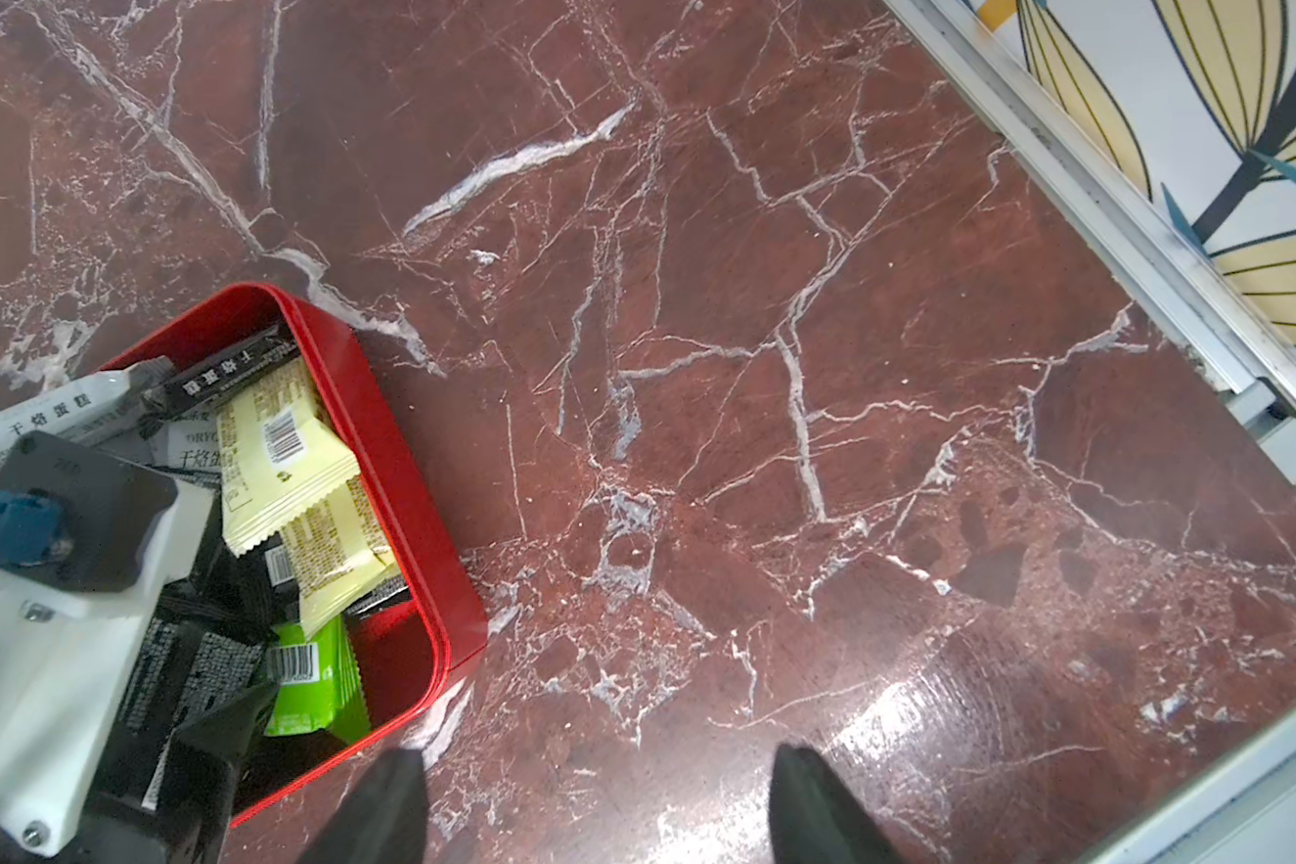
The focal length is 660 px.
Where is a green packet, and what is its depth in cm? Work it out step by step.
Location: (307, 664)
Edge pixels: (273, 681), (360, 680)
Span in pixels = sqrt((360 - 273)^2 + (681 - 680)^2) = 87 px
Physical span ≈ 3.5 cm
Depth = focal length * physical span / span in pixels = 660 * 3.5 / 87 = 26.6 cm
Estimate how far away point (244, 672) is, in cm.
27.0
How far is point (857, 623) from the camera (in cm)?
28.8
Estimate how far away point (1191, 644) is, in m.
0.270
